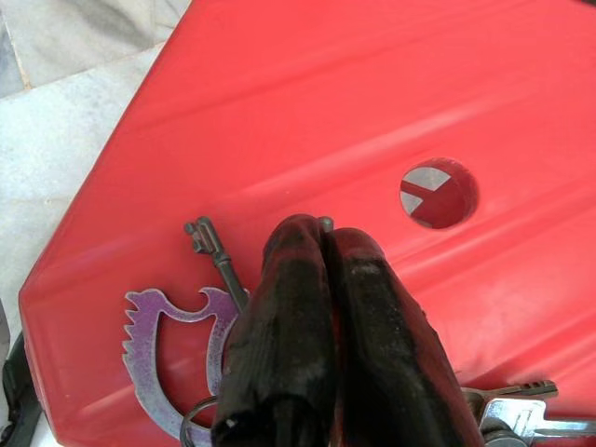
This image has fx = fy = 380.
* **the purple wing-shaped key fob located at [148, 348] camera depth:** 12 centimeters
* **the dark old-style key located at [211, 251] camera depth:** 13 centimeters
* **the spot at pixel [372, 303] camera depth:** 6 centimeters
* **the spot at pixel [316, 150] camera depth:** 15 centimeters
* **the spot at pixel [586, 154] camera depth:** 16 centimeters
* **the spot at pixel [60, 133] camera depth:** 63 centimeters
